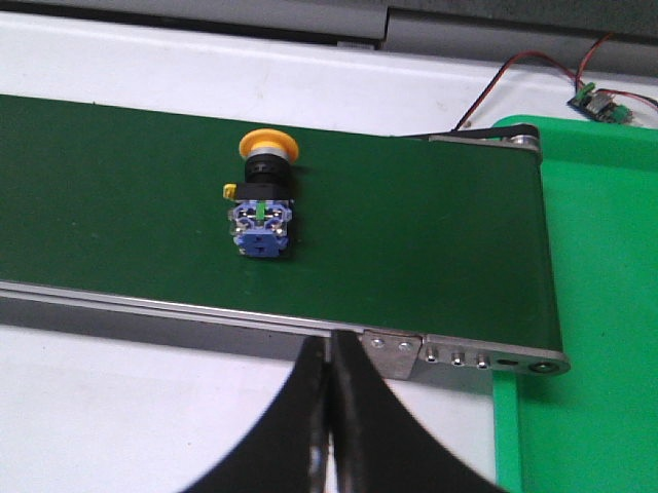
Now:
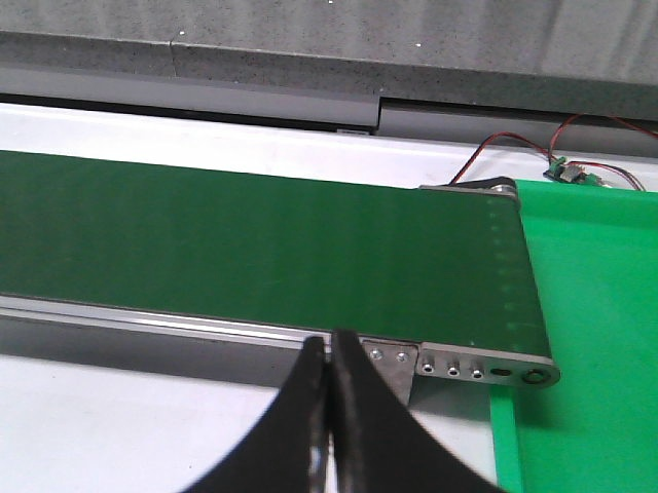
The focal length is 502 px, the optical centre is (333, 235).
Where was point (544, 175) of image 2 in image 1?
[568, 104]
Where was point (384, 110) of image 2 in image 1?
[392, 21]
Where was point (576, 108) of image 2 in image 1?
[615, 26]
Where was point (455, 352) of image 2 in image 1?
[461, 346]
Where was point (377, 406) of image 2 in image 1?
on the gripper
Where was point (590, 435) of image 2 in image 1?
[590, 410]
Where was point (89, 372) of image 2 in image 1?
[84, 341]
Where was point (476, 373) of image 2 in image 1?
[482, 364]
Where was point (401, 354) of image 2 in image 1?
[404, 344]
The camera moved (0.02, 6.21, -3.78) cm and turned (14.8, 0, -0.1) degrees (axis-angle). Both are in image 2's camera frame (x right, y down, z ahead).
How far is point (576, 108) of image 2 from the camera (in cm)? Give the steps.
Match in image 1: (615, 26)
Lens distortion: small
Without the rotation = (615, 26) rotated by (-14.8, 0, 0.1) degrees = (596, 167)
Disparity in y = 167 - 108 = 59 px
Pixels from centre = 167 - 235 = -68 px
Depth = (focal length * move down - pixels from centre * move ahead) / disparity = (502 * 6.21 - (-68) * (-3.78)) / 59 = (3117.42 - 257.04) / 59 = 2860.38 / 59 = 48.5 cm
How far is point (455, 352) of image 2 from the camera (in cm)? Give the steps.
Match in image 1: (461, 346)
Lens distortion: small
Without the rotation = (461, 346) rotated by (-14.8, 0, 0.1) degrees = (473, 494)
Disparity in y = 494 - 352 = 142 px
Pixels from centre = 494 - 235 = 259 px
Depth = (focal length * move down - pixels from centre * move ahead) / disparity = (502 * 6.21 - 259 * (-3.78)) / 142 = (3117.42 - (-979.02)) / 142 = 4096.44 / 142 = 28.8 cm
